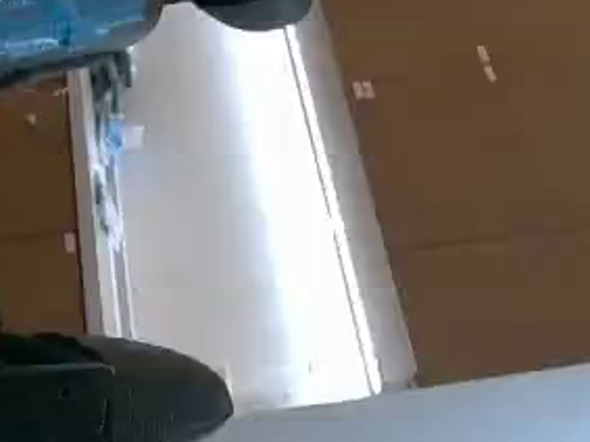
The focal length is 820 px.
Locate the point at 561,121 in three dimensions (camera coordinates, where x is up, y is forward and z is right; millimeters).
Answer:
(234, 2041, 621)

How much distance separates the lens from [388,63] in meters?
2.077

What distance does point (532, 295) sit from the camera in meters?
1.844

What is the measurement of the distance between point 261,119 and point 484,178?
24.69 inches

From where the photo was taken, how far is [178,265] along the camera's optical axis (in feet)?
6.748

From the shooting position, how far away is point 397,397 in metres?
1.072

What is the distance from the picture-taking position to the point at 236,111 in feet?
7.475

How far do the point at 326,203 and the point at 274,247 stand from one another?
170 mm

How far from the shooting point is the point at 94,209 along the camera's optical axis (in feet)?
6.405

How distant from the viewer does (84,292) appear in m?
1.844

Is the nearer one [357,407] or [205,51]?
[357,407]

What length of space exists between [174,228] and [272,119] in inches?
16.17

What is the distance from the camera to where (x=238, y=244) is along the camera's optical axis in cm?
208.9

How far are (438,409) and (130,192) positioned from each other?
129.1 centimetres

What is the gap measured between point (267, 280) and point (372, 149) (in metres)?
0.408

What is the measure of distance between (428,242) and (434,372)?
293 millimetres

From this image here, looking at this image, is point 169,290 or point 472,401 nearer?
point 472,401

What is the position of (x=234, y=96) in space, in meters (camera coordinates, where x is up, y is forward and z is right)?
(0.348, 2.302, -0.173)

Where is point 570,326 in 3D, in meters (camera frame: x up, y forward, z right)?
(-0.222, 1.820, 0.572)

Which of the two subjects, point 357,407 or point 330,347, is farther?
point 330,347

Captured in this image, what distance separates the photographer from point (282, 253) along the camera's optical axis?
2079mm
